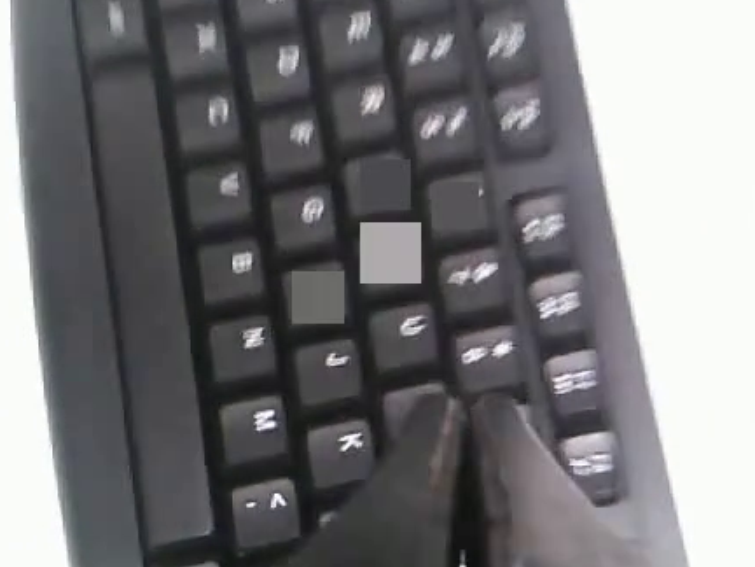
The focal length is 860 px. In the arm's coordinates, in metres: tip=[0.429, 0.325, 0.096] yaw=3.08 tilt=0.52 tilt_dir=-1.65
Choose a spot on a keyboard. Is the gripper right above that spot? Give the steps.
Keyboard: at (318, 209)
Spot straight below the gripper: (447, 458)
Error right in the picture ~ -0.033 m
Error up in the picture ~ 0.060 m
Picture right, in the arm's axes = (cos(yaw), sin(yaw)) = (cos(3.08), sin(3.08)) = (-0.998, 0.062)
Picture up, in the arm's axes = (-sin(yaw), cos(yaw)) = (-0.062, -0.998)
Move = error right * picture right + error up * picture up = -0.033 * (-0.998, 0.062) + 0.060 * (-0.062, -0.998) = (0.029, -0.062) m
Goal = tip + move = (0.429, 0.325) + (0.029, -0.062) = (0.458, 0.263) m
Distance to move = sqrt(0.029**2 + (-0.062)**2) = 0.068 m
Lined up (within 0.02 m)? 0.068 >= 0.02, so no
